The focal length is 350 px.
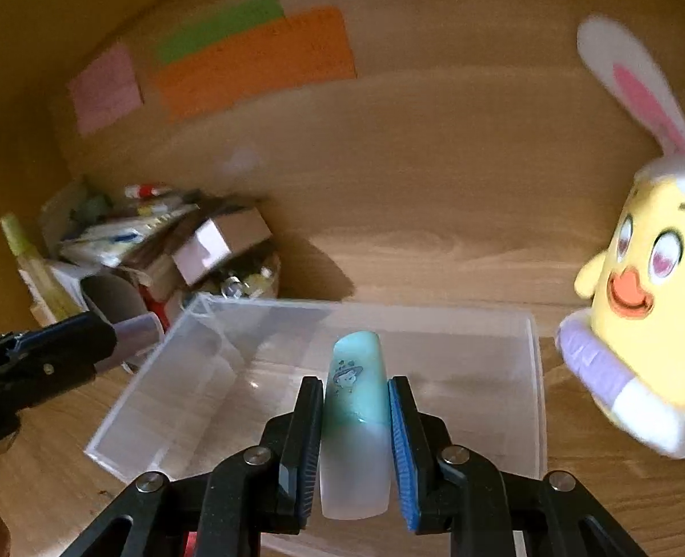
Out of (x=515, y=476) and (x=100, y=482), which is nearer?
(x=515, y=476)

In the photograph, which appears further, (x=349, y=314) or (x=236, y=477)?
(x=349, y=314)

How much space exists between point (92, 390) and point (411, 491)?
405mm

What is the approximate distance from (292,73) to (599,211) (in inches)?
10.80

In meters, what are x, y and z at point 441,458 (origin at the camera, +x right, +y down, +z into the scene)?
(0.024, 0.043, 0.074)

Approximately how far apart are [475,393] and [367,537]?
0.430 ft

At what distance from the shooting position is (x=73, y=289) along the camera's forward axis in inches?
10.60

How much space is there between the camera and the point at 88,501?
20.4cm

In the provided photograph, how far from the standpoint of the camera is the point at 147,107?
31.1 cm

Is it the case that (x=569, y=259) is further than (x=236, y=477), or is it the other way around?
(x=569, y=259)

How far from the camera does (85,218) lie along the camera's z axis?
0.386 m

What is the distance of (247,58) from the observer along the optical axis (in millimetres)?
253

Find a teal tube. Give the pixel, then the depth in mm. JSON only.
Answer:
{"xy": [355, 426], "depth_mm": 100}

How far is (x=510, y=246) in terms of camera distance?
280mm

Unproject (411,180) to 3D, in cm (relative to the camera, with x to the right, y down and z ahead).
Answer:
(5.6, -8.1, 27.9)

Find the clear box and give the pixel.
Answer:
(471, 316)

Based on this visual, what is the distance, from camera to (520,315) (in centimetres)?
19.9

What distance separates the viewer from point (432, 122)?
0.244 meters

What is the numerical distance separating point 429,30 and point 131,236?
0.980ft
